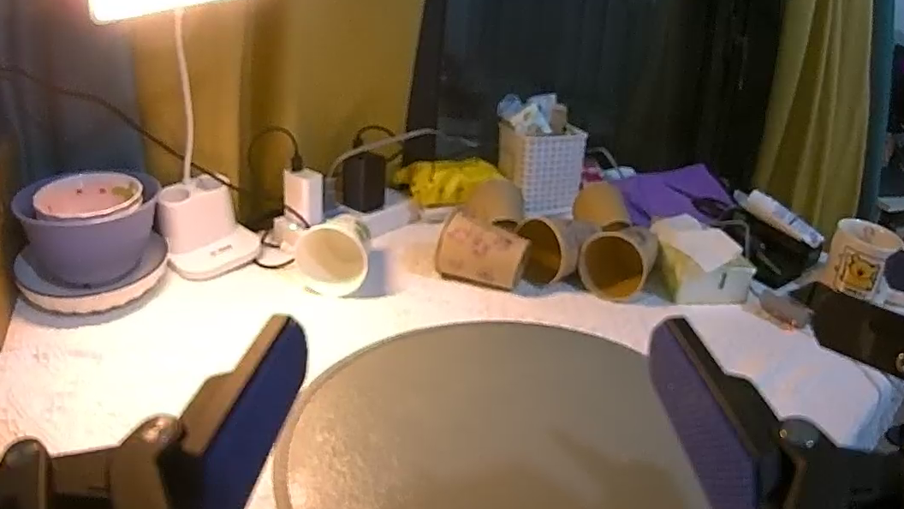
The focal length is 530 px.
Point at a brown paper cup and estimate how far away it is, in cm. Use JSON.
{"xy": [475, 250], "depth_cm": 51.4}
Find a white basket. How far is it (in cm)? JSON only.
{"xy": [542, 165], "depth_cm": 70.0}
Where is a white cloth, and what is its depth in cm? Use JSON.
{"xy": [66, 382], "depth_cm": 28.9}
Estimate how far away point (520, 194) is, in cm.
64.7
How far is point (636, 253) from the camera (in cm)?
50.6
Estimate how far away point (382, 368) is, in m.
0.390
